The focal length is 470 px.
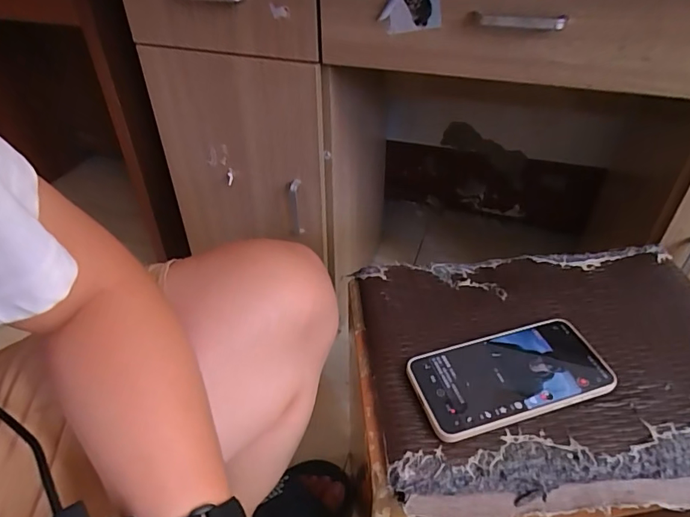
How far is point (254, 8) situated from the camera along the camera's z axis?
0.63 meters

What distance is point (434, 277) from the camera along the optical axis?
1.733 feet

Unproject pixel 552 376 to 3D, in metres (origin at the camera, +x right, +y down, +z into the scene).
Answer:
(0.178, 0.101, 0.405)

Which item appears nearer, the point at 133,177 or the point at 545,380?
the point at 545,380

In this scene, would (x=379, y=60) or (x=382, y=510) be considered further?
(x=379, y=60)

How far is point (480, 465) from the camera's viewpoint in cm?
35.9

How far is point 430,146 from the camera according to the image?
1.33m

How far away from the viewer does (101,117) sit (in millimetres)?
1308

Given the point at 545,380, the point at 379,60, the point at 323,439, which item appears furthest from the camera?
the point at 323,439

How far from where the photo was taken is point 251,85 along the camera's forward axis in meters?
0.70

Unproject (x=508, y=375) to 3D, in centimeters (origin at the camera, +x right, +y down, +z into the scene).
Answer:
(14.1, 10.1, 40.7)

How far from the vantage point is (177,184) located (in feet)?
2.90

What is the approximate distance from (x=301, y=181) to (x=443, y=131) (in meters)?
0.64

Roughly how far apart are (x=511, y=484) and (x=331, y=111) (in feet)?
1.89

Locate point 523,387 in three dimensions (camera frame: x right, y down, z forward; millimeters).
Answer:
(149, 108, 396)

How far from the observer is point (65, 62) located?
1219mm

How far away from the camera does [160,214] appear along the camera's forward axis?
3.147 ft

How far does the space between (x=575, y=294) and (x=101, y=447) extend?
44.3 centimetres

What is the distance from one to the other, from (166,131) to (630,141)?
3.161ft

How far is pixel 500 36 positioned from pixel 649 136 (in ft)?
2.14

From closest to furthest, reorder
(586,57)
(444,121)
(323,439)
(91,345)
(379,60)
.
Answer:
(91,345) → (586,57) → (379,60) → (323,439) → (444,121)

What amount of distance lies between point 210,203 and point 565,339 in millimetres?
647
